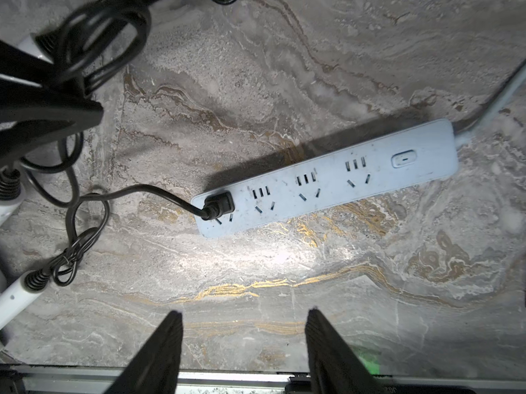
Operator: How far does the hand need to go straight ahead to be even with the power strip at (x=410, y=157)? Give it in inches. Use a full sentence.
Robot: Depth-wise, along the approach, the power strip at (x=410, y=157) lies in front of the fingers by 4.6in.
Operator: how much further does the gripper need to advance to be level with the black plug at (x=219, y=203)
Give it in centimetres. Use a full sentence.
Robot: The black plug at (x=219, y=203) lies ahead of the gripper tips, along the gripper axis, by 11.9cm.
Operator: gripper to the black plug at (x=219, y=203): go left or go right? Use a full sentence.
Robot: Relative to the gripper, the black plug at (x=219, y=203) is on the left.
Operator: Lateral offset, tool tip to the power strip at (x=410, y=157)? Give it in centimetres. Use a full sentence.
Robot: The left-right offset of the power strip at (x=410, y=157) with respect to the end effector is 13.2cm right.
